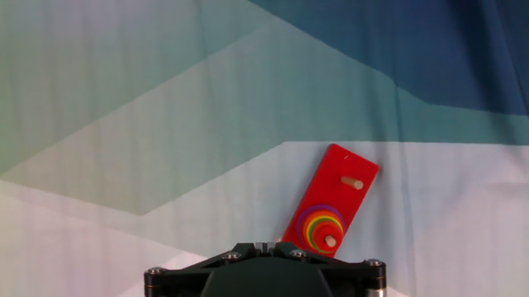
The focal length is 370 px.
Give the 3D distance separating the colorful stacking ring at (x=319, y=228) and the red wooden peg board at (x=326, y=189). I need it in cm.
5.2
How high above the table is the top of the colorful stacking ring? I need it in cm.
6.7
